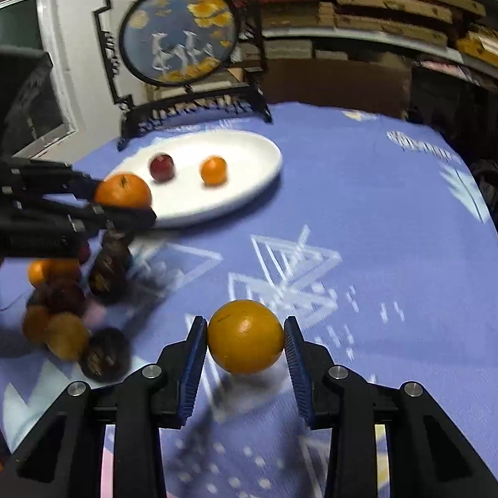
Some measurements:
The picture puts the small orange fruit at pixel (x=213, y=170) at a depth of 31.0 cm.
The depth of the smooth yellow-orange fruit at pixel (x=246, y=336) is 10.3 cm.
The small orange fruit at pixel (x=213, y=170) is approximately 3.5 cm in width.
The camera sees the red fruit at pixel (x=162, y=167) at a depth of 33.2 cm.
